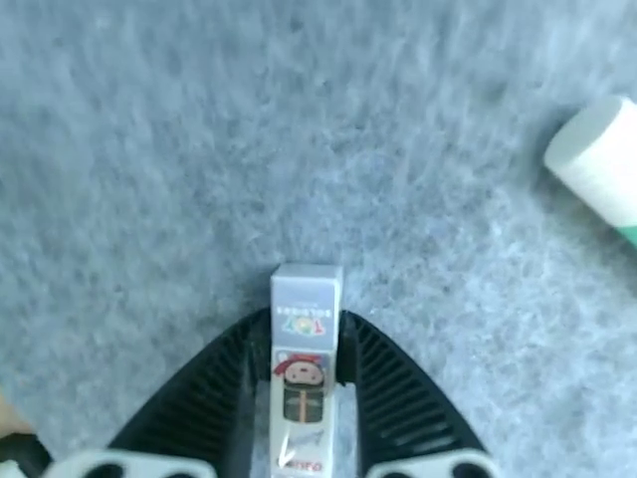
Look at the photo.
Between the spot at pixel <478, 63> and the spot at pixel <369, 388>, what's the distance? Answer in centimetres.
About 7.7cm
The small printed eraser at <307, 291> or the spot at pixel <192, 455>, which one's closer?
The spot at pixel <192, 455>
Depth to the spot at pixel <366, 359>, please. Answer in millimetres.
About 103mm
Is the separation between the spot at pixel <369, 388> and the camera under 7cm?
No
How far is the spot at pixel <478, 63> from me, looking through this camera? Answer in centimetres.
About 10.4cm
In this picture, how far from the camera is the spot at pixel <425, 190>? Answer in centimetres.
About 11.2cm
